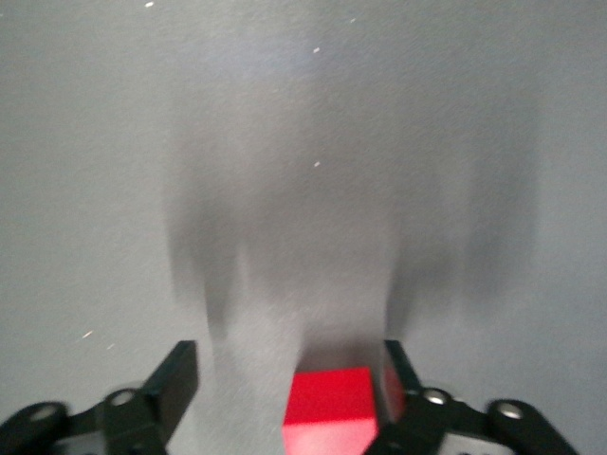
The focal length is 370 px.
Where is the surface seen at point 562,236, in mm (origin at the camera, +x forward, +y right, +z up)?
(150, 106, -3)

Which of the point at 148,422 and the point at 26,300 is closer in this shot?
the point at 148,422

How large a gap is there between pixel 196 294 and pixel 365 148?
0.097m

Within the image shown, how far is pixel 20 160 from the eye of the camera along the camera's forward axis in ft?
0.527

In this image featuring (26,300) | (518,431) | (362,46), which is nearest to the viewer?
(518,431)

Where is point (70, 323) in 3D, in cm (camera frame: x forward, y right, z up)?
(17.1, -11.1, -4.5)

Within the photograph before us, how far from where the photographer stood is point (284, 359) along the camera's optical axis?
0.545 ft

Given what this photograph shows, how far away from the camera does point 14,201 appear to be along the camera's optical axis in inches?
6.44

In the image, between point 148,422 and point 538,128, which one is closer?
point 148,422

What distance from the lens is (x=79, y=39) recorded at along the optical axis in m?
0.151

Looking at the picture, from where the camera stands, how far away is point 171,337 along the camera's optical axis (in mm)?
168

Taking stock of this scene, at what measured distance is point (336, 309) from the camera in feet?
0.528

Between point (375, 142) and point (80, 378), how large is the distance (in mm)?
176

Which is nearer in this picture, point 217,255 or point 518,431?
point 518,431

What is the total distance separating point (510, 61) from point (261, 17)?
0.099 m

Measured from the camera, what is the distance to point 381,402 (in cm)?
16.5

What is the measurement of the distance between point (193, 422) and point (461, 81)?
19.2 centimetres

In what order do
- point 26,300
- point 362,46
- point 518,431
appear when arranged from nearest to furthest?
1. point 518,431
2. point 362,46
3. point 26,300

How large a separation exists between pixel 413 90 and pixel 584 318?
0.120 metres

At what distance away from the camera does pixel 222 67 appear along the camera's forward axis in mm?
149

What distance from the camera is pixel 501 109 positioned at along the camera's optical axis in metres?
0.144

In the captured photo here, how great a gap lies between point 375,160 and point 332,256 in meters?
0.044

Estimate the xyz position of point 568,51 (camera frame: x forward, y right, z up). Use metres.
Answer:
(0.140, 0.101, 0.068)
